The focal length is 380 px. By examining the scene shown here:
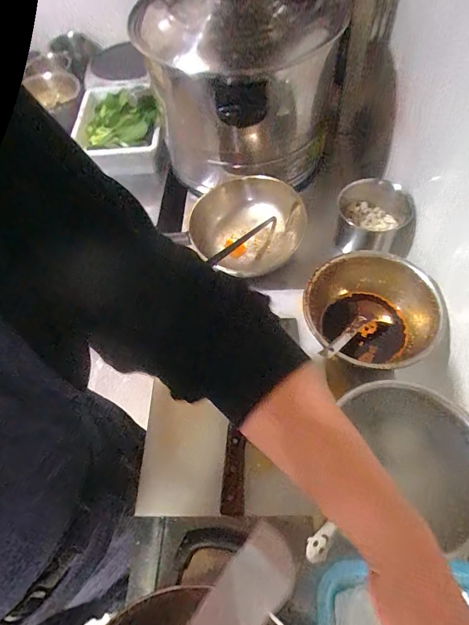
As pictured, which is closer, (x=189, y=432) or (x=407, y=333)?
(x=189, y=432)

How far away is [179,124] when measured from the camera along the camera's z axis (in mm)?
775

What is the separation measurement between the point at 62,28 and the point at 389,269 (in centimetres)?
138.9

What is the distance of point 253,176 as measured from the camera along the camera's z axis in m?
0.774

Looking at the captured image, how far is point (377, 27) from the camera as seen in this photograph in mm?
672

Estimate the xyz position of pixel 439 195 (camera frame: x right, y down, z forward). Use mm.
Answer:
(394, -224, 719)

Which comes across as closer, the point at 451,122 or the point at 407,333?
the point at 407,333

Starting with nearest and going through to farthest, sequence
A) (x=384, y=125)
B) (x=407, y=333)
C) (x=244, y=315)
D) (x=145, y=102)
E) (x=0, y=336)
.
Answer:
(x=0, y=336), (x=244, y=315), (x=407, y=333), (x=384, y=125), (x=145, y=102)

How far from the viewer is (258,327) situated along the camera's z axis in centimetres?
34.9

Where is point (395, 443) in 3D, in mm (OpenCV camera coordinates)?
(246, 199, 566)

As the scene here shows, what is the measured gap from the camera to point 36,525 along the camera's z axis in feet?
1.092

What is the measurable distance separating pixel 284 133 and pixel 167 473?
71.4 cm

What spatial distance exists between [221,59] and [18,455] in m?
0.661

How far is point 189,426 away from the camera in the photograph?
0.565 m

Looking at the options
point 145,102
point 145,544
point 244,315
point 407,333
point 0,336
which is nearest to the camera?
point 0,336

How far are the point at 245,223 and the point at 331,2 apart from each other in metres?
0.448

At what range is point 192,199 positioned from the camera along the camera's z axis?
89.5 centimetres

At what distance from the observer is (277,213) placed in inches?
31.11

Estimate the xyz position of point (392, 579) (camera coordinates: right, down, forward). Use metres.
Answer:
(0.102, 0.173, 0.240)

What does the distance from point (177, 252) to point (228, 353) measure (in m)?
0.106

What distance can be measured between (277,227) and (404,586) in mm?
654

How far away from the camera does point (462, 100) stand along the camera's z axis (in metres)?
0.634

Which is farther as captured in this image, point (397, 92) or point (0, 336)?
point (397, 92)
